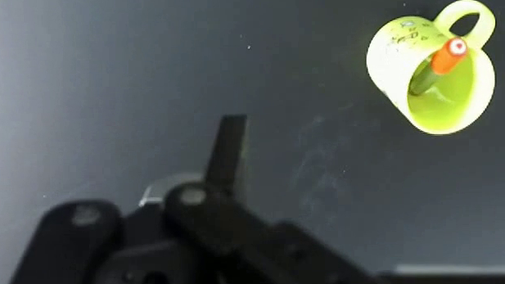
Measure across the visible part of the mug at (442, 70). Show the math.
Physical span ≈ 10.5 cm
Opposite edges: (378, 89), (488, 57)
Span in the image = √((488 - 378)² + (89 - 57)²) = 115 px
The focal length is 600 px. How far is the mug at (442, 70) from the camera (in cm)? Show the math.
Distance = focal length × physical span / span in the image = 600 × 10.5 / 115 = 54.8 cm
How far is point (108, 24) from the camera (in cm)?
53.0
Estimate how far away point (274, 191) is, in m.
0.624
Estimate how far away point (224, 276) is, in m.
0.099
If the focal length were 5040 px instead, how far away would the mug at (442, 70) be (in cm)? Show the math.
Distance = focal length × physical span / span in the image = 5040 × 10.5 / 115 = 460.2 cm
